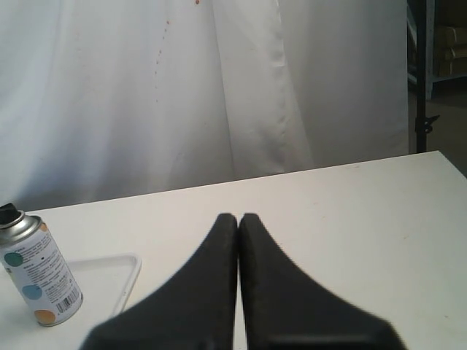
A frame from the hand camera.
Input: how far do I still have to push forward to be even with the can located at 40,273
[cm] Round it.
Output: It's 25 cm.
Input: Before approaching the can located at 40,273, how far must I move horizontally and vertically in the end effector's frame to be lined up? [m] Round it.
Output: Aligning the claw with the can located at 40,273 in the gripper's frame takes 0.22 m to the left and 0.19 m down.
